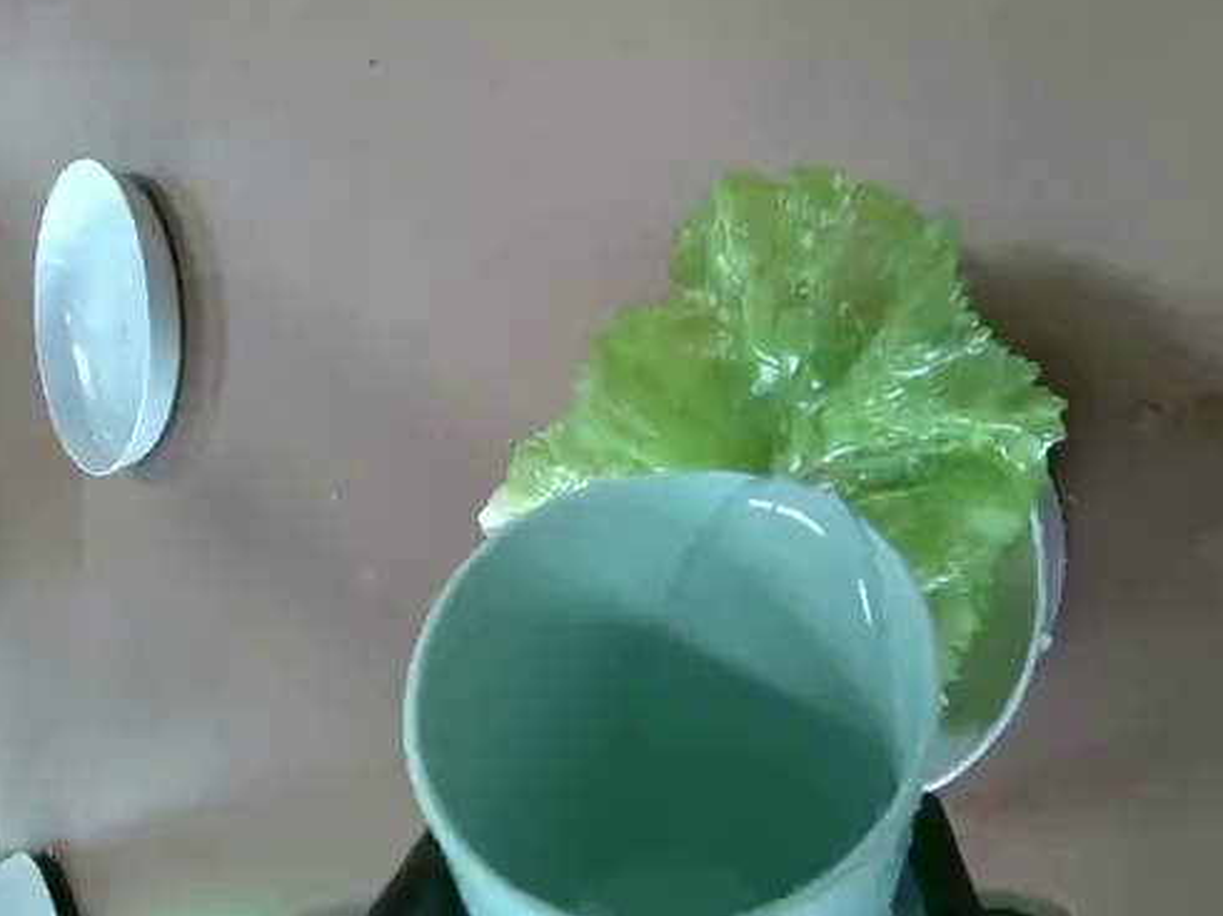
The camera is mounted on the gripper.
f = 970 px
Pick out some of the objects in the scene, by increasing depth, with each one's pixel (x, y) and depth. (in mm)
1. white bowl: [997, 670], 207 mm
2. green lettuce leaf: [817, 328], 215 mm
3. small white dish: [108, 320], 588 mm

